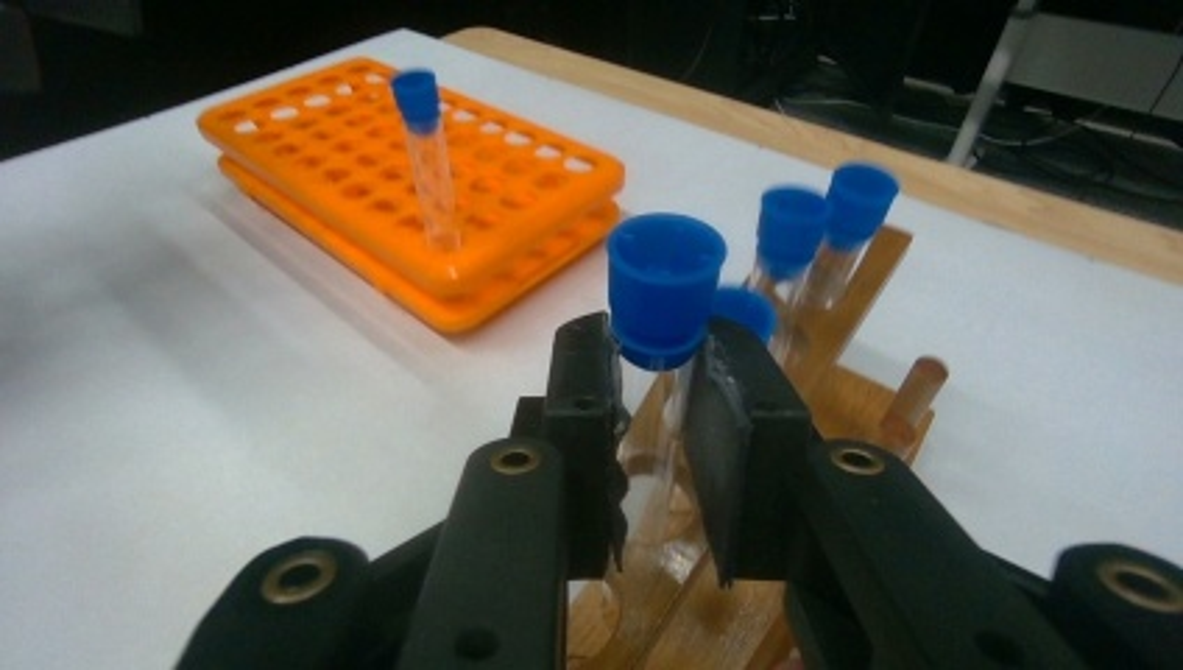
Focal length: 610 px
The orange rack @ (305,135) is the destination. Which way should the blue cap @ (668,249) be pushed: left or right?
=> left
If a person carried the orange rack @ (305,135) to the blue cap @ (668,249), would they be moving it farther from the camera or closer to the camera?
=> closer
Image-space vertical direction needed to move the blue cap @ (668,249) onto the orange rack @ (305,135): up or down?
=> up
The blue cap @ (668,249) narrower than 0.026 m? Return a boolean.
=> true
